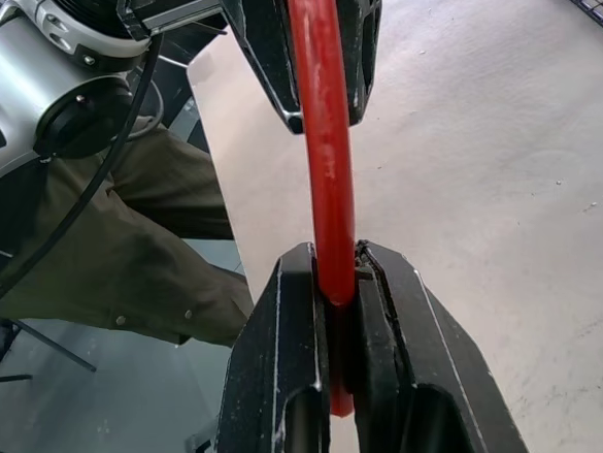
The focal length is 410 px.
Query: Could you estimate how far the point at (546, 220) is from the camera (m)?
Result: I'd say 0.191 metres.
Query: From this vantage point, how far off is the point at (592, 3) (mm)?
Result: 223 millimetres from the camera.
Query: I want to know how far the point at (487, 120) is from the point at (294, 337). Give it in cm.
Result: 21.8 centimetres
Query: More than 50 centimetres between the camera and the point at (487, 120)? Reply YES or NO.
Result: NO
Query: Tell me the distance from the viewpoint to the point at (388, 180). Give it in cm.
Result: Approximately 25.9 centimetres.
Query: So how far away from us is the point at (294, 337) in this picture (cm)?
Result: Approximately 6.2 centimetres.
